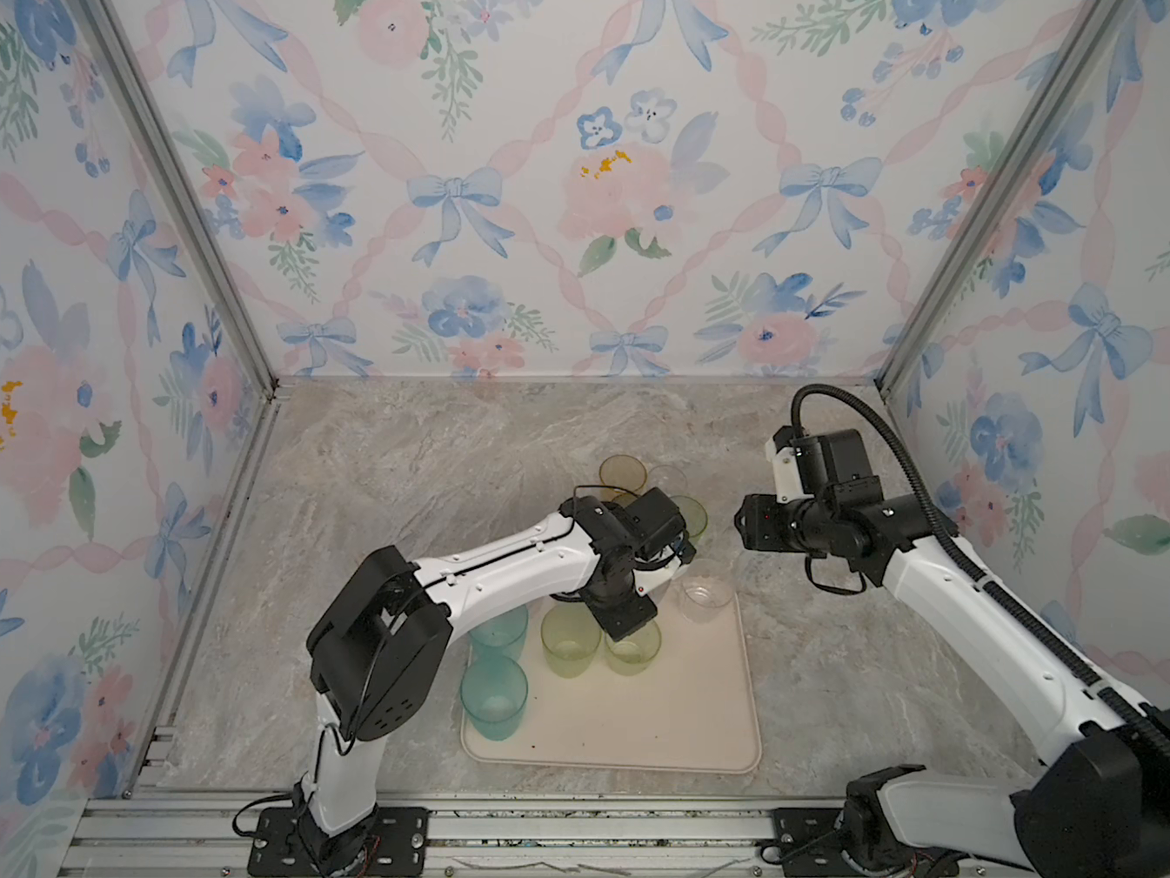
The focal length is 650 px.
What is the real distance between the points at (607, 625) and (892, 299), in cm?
81.4
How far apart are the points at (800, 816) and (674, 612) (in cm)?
28.7
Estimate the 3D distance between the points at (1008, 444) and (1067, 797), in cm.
69.8
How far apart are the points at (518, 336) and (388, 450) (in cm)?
31.9
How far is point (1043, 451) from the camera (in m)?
0.902
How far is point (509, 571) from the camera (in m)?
0.543
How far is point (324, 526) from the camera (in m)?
1.038
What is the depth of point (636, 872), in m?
0.744
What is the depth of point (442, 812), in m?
0.790
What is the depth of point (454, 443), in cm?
115.4
